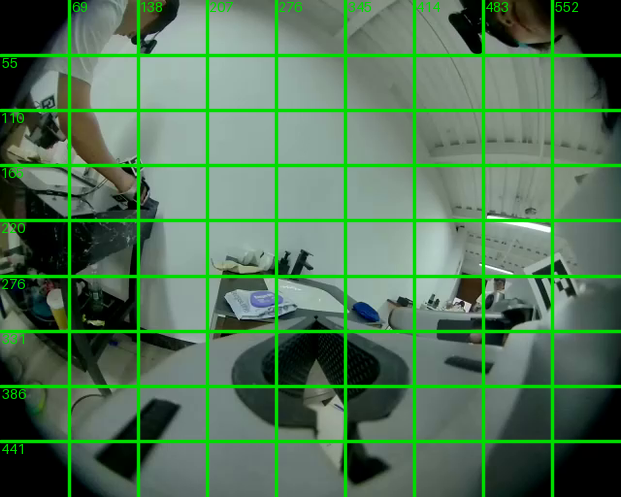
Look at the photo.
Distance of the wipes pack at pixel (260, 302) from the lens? Roughly 37.9 centimetres
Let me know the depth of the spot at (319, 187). Roughly 86.2 centimetres
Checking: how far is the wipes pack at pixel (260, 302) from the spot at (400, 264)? Roughly 160.4 centimetres
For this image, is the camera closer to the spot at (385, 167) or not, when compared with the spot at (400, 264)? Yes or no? Yes
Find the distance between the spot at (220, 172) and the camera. Roughly 59.8 centimetres
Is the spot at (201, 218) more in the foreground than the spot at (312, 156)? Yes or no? Yes
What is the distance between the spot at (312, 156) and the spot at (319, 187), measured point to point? Roughly 19.4 centimetres
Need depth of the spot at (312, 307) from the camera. Roughly 61.1 centimetres
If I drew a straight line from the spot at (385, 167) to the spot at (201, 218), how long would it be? Roughly 139.4 centimetres
